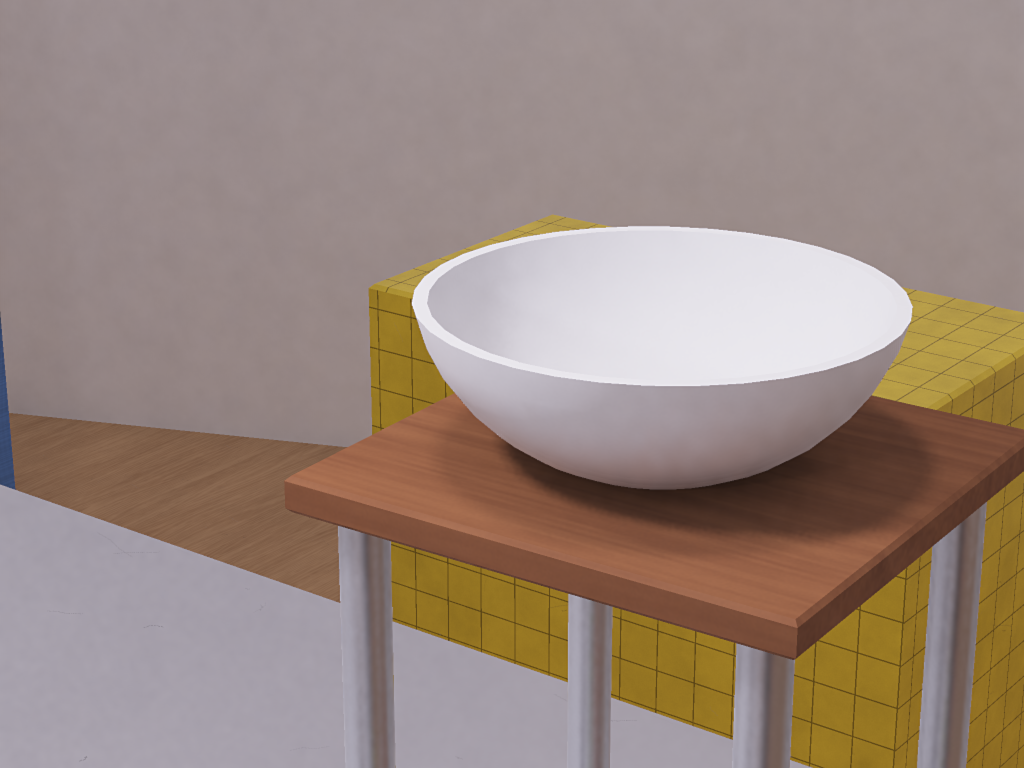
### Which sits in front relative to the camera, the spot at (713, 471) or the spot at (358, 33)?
the spot at (713, 471)

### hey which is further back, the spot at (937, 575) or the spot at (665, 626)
the spot at (665, 626)

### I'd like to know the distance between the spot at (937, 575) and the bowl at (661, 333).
3.1 inches

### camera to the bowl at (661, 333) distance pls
19.7 inches

